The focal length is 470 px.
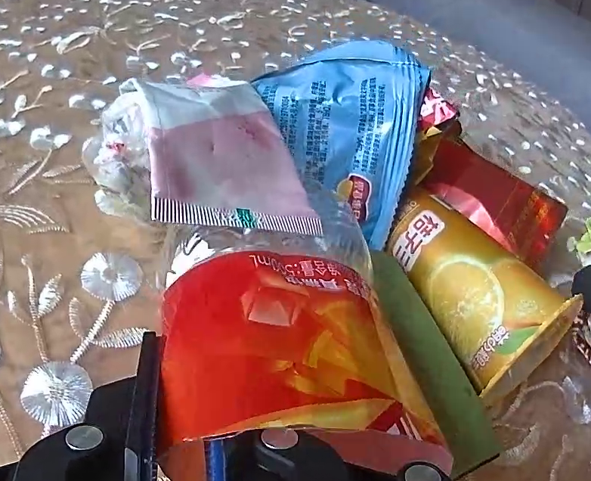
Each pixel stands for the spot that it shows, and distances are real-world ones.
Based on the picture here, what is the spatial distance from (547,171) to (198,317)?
0.327 metres

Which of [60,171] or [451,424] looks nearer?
[451,424]

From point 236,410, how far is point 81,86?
0.853 feet

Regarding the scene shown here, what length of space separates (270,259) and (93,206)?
116mm

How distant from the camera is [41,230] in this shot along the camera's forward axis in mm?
178

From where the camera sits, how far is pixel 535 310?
0.465 ft

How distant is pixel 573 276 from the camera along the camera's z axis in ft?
0.786

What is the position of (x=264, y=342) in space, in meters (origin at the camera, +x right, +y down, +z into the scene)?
(-0.006, 0.022, 0.099)

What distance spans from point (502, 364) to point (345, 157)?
0.310ft

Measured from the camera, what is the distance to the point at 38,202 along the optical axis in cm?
18.9

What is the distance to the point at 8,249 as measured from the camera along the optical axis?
166 mm

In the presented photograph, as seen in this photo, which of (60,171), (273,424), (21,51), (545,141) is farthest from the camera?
(545,141)

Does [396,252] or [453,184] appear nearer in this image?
[396,252]

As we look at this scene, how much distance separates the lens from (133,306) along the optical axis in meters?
0.163

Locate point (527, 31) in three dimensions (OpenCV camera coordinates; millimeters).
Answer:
(600, -489, 960)

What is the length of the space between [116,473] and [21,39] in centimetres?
37.7

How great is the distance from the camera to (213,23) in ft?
1.294

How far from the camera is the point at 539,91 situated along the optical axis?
1.559 feet

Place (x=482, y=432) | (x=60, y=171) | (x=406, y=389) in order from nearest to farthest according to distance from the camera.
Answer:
1. (x=406, y=389)
2. (x=482, y=432)
3. (x=60, y=171)

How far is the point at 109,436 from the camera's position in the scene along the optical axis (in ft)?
0.251

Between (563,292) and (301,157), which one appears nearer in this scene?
(301,157)

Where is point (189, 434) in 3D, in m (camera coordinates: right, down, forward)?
(-0.019, 0.038, 0.083)

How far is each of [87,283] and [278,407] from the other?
110mm
